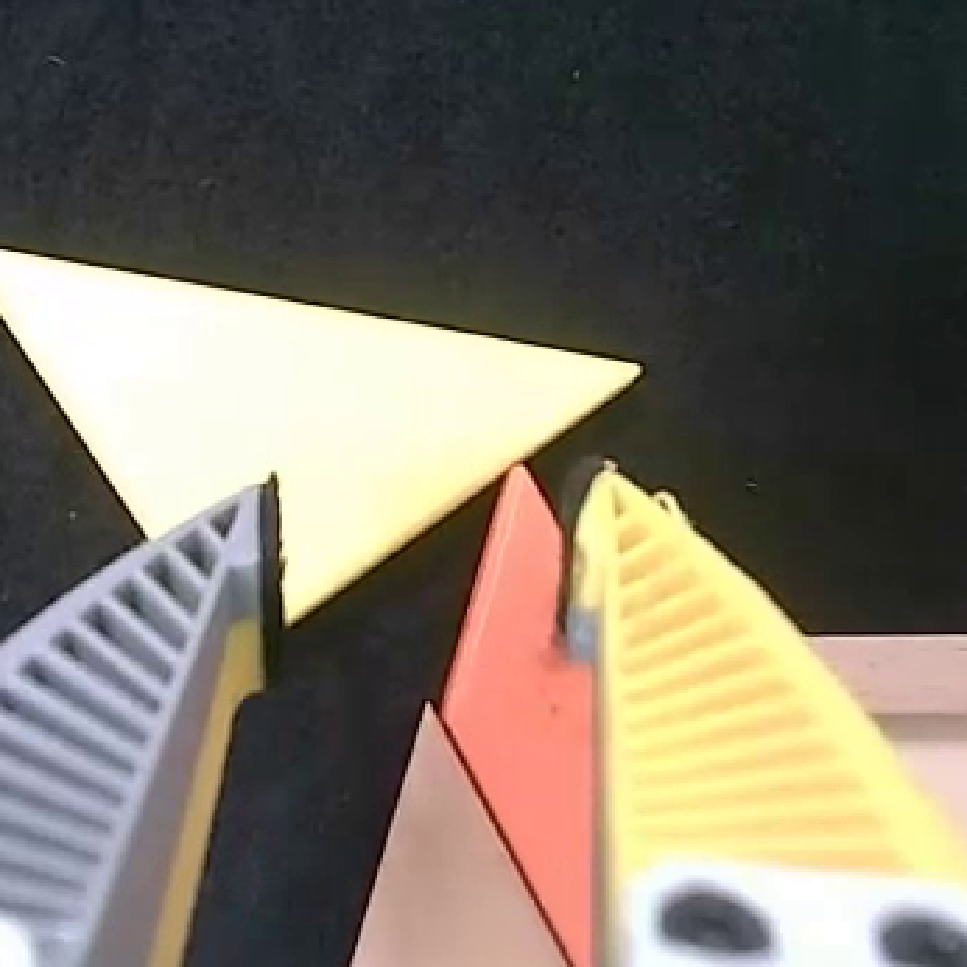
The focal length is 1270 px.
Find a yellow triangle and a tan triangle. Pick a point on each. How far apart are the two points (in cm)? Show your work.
Yellow triangle: at (199, 389), depth: about 17.7 cm
Tan triangle: at (454, 940), depth: about 15.9 cm
Gap in the image plane: about 7.6 cm
Depth gap = 17.7 - 15.9 = 1.8 cm
Straight-line distance = sqrt(gap in the image plane^2 + depth gap^2) = sqrt(7.6^2 + 1.8^2) = 7.8 cm
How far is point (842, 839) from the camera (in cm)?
8.4
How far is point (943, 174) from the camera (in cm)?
19.7
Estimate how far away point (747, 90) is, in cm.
20.0
